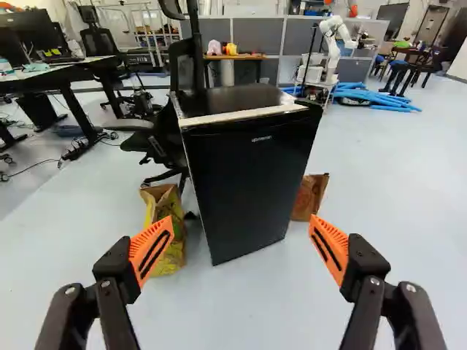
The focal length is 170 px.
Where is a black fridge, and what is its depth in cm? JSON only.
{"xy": [249, 138], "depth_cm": 52.4}
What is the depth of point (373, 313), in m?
0.088
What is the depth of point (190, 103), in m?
0.603
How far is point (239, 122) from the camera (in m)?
0.494
